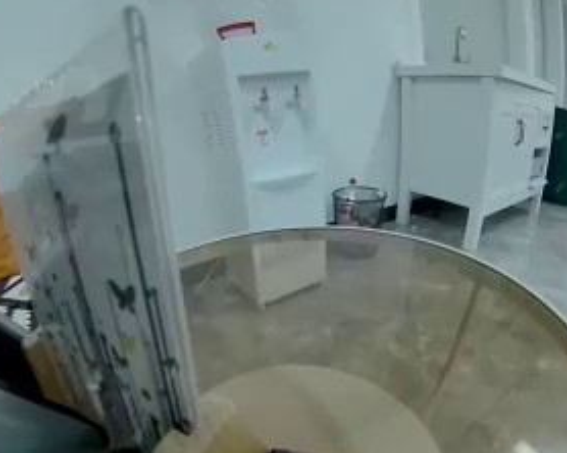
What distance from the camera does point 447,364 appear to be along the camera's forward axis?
0.42m

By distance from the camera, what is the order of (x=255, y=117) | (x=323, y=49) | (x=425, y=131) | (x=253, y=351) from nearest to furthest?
1. (x=253, y=351)
2. (x=255, y=117)
3. (x=323, y=49)
4. (x=425, y=131)

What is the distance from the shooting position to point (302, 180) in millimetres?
979

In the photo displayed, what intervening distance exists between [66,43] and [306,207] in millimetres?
913

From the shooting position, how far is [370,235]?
0.50m

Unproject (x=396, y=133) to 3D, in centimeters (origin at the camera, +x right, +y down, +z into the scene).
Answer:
(56.8, -46.9, 159.1)

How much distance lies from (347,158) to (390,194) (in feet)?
1.24

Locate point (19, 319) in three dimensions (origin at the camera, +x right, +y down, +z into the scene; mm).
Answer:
(-485, 152, 417)

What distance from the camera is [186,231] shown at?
3.701ft

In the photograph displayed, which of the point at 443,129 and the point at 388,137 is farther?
the point at 388,137

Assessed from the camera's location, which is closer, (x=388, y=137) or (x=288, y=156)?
(x=288, y=156)

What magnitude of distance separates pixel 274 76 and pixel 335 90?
0.56m

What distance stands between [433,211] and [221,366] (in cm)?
169.9

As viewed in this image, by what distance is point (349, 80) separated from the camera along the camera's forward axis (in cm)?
136.1

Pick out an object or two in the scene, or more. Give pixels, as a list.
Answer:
- white cabinet (476,141)
- water dispenser (251,90)
- clear sheet (94,254)

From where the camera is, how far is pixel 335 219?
55.22 inches

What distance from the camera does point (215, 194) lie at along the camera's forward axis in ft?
3.52

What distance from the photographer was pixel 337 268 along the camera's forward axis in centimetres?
51.9
